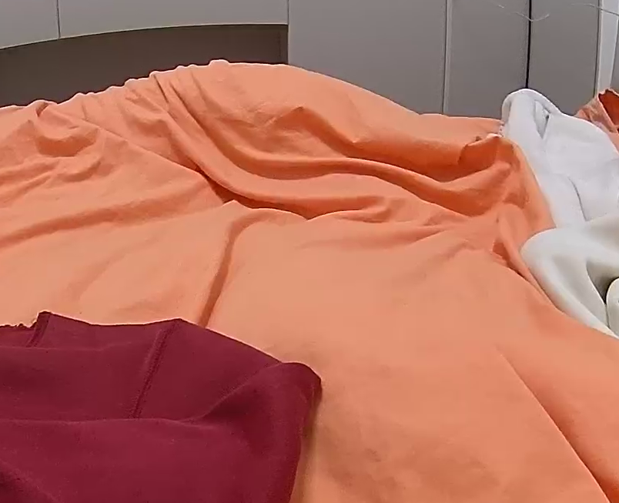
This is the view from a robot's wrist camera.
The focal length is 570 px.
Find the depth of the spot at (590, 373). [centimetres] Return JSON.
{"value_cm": 29}
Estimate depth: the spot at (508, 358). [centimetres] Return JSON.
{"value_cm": 29}
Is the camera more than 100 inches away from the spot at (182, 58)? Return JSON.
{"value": false}
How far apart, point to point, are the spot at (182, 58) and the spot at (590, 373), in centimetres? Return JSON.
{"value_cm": 168}
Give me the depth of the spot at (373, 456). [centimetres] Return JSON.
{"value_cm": 26}
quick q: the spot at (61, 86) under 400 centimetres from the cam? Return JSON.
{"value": true}
